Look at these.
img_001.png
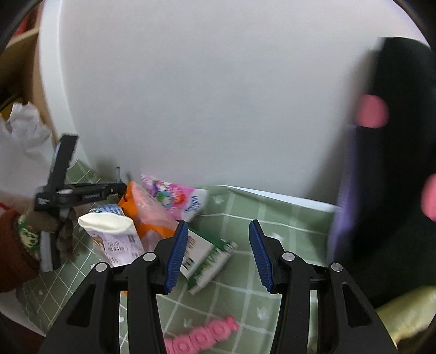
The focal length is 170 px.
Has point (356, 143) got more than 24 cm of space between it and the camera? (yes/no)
no

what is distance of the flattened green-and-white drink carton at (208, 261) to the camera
about 19.1 cm

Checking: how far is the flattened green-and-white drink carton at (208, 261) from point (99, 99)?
about 33.5 cm

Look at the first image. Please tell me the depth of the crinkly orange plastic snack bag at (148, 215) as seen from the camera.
about 20.4 cm

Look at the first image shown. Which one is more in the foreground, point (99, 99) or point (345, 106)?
point (345, 106)

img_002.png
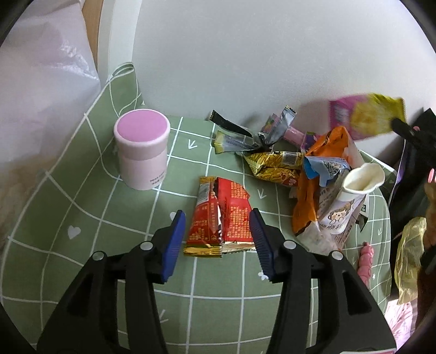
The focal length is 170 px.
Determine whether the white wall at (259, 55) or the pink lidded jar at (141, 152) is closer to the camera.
the pink lidded jar

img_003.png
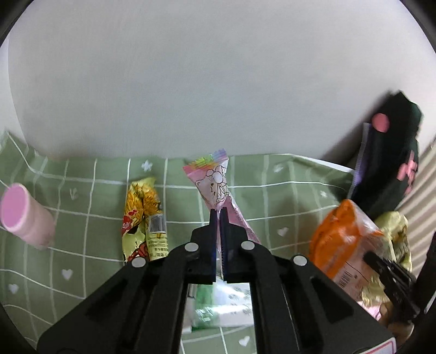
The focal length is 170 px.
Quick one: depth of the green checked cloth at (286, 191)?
about 23.9 cm

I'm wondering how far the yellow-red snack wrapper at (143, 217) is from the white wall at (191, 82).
about 14.9 cm

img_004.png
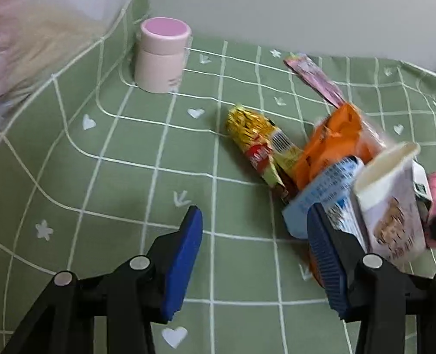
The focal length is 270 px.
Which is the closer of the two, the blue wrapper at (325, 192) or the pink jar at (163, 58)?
the blue wrapper

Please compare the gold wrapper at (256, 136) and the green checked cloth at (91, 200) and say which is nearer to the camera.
the green checked cloth

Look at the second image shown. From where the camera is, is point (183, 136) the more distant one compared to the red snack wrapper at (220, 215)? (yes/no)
yes

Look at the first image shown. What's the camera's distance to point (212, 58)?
about 15.2 cm

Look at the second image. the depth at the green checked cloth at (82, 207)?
about 12.5 cm

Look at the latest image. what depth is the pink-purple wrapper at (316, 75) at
about 33.4 cm

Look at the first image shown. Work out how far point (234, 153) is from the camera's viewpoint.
about 22.7 cm

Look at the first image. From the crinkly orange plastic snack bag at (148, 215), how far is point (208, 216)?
about 9.4 cm

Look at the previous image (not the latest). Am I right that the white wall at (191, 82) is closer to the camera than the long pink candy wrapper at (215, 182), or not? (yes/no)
no

